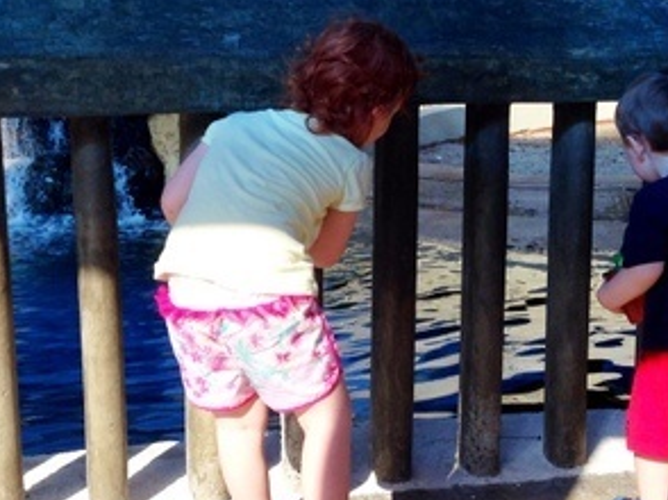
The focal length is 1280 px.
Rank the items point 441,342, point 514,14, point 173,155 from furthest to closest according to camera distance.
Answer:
point 173,155 → point 441,342 → point 514,14

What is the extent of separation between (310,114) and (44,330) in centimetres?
453

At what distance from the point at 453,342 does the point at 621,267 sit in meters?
3.15

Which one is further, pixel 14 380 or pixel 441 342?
pixel 441 342

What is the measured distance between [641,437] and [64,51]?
1.43 m

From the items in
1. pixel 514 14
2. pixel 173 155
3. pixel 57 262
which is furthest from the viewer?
pixel 173 155

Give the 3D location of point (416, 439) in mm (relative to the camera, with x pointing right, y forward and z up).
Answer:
(209, 3207, -478)

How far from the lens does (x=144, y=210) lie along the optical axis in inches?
483

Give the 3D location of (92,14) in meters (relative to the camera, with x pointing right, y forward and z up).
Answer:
(-0.46, 2.44, 0.45)

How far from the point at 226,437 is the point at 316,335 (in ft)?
0.94

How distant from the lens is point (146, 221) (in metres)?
11.2

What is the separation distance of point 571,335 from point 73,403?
2.93 m

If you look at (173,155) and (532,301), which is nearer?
(532,301)

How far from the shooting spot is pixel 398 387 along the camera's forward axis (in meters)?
2.89

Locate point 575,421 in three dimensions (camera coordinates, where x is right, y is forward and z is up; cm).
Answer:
(57, 298, -40)

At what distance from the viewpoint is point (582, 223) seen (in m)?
2.86

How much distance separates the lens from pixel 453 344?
18.9 ft

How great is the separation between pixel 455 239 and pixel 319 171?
5810 millimetres

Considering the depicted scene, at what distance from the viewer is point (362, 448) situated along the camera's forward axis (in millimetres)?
3109

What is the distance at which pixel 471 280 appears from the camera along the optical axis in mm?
2881

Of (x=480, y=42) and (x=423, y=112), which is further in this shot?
(x=423, y=112)

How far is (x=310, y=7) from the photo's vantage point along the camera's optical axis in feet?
8.35

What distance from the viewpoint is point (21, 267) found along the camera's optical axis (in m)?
8.53
